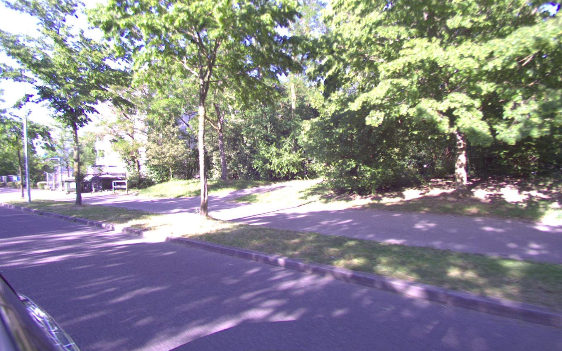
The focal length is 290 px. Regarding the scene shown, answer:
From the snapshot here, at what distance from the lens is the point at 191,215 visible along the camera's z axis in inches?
431

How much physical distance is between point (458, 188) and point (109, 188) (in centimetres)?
2708

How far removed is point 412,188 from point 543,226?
246 inches

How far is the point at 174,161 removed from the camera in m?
24.5

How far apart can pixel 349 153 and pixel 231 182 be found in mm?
10648

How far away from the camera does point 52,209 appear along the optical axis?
1409 cm

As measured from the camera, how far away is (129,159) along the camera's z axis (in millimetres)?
27593

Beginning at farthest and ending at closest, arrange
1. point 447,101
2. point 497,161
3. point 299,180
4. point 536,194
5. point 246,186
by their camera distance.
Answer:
point 299,180 → point 246,186 → point 497,161 → point 536,194 → point 447,101

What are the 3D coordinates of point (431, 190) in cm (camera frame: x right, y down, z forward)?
(655, 64, 1234)

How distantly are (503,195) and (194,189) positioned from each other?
55.8 feet

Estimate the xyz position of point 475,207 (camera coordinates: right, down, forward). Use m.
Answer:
(6.21, 1.00, 9.10)

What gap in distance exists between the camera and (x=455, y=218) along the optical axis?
826cm

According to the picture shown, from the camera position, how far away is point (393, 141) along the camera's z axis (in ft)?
46.7

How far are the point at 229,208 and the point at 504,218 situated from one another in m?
9.33

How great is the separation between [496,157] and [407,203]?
6.95m

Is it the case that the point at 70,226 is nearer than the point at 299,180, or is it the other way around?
the point at 70,226

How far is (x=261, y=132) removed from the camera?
23.3 metres

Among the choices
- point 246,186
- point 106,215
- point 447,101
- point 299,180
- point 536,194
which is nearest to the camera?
point 447,101

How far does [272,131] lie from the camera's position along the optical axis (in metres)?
27.4

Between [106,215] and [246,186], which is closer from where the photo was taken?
[106,215]

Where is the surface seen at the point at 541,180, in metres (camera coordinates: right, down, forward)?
(10.57, 0.23, 11.64)

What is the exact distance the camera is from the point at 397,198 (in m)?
11.7

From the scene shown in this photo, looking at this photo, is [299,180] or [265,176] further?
[299,180]
